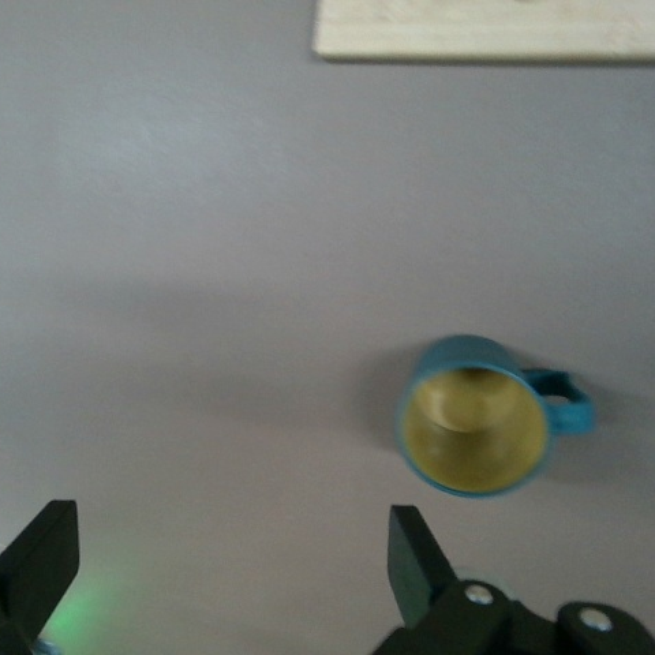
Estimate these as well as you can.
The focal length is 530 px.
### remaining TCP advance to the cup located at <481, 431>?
207 millimeters.

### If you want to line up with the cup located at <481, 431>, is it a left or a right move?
Right.

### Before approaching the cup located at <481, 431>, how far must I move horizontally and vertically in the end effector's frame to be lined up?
Right 161 millimeters / down 26 millimeters.

